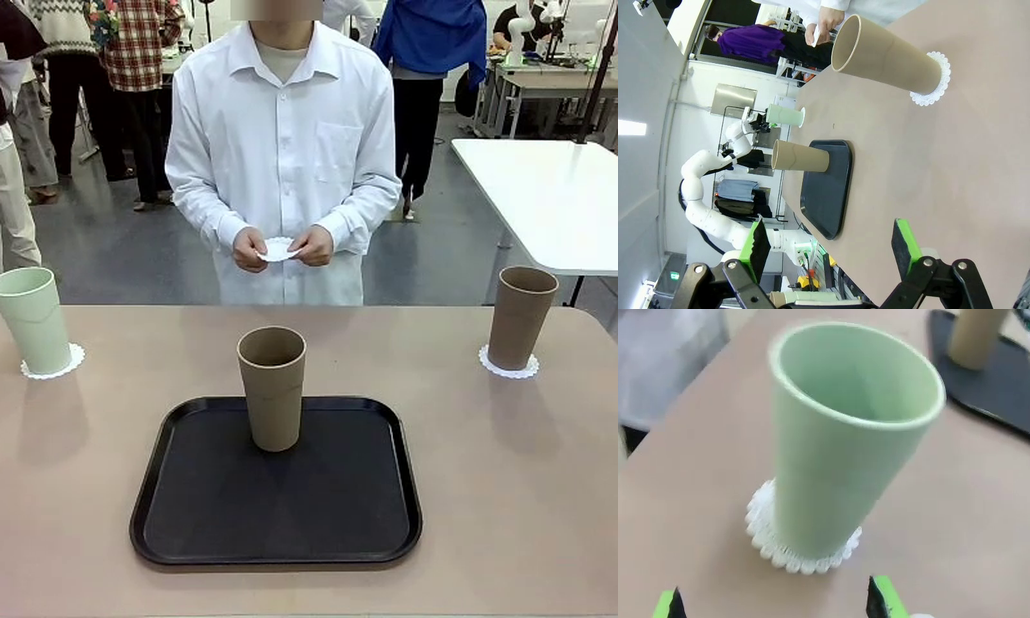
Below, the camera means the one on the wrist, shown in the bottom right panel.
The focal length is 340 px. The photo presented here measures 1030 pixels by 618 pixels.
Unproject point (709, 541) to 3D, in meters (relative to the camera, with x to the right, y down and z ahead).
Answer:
(-0.084, 0.058, 0.239)

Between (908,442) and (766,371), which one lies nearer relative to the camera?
(908,442)

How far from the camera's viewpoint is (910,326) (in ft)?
1.847

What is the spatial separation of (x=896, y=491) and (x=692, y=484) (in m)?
0.179

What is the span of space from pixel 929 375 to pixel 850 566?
6.11 inches

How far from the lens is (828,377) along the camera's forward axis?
190 mm

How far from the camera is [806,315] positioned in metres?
0.510

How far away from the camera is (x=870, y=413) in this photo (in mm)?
200

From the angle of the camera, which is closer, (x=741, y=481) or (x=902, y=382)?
(x=902, y=382)

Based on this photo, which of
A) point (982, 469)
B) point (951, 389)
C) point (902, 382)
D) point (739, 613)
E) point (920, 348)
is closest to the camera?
point (902, 382)

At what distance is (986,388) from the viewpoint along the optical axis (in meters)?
0.472

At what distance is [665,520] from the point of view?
24.1 centimetres

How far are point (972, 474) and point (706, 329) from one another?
0.530m

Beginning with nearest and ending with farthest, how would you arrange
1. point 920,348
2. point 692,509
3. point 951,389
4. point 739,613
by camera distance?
1. point 739,613
2. point 692,509
3. point 951,389
4. point 920,348

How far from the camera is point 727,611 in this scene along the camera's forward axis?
0.211 metres

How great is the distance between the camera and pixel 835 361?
7.29 inches

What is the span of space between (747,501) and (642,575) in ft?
0.334

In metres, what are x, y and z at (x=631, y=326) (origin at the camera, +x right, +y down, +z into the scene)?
(-0.311, -0.233, 0.474)

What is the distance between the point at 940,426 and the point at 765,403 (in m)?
0.203

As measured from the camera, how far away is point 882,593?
122 millimetres

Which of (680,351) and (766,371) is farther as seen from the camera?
(680,351)

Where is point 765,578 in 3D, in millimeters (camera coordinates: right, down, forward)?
(-40, 81, 232)

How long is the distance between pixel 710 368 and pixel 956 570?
333 mm
